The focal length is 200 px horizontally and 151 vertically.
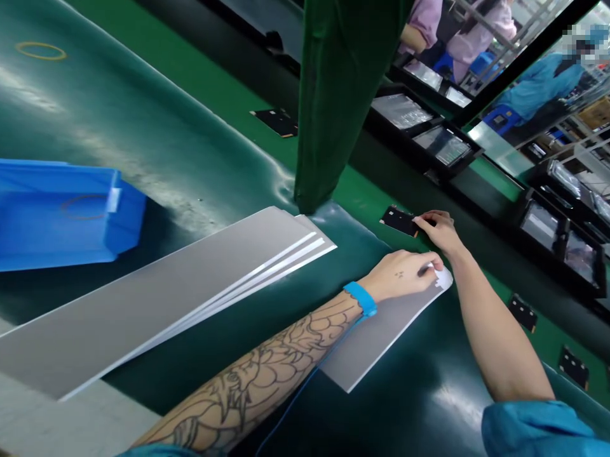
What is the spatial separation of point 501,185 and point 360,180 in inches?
21.56

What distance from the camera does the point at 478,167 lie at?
503 mm

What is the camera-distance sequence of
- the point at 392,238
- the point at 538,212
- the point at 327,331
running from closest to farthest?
1. the point at 327,331
2. the point at 392,238
3. the point at 538,212

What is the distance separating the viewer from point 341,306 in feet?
0.878

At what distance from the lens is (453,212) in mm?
436

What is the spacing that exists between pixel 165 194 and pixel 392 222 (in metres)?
0.359

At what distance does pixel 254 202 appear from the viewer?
1.273ft

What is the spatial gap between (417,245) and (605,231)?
88.8 centimetres

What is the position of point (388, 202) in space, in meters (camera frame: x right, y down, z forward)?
(0.173, -0.078, 0.409)

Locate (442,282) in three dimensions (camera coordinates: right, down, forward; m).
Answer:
(0.240, 0.137, 0.306)

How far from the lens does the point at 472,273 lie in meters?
0.262

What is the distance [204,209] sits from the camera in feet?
1.253

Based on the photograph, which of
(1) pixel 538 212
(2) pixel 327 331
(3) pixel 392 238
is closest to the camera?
(2) pixel 327 331

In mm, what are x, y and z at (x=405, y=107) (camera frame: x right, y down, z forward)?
(294, -507, 550)

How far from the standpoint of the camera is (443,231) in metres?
0.322

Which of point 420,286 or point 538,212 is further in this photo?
point 538,212

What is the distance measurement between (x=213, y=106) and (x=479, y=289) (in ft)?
2.376

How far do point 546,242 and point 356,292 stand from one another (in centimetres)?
66.6

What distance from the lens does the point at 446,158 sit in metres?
0.483

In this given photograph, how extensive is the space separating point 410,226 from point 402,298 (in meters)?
0.195

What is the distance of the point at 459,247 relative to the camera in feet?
0.954

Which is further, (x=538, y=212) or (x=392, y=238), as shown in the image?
(x=538, y=212)

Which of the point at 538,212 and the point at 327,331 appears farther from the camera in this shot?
the point at 538,212
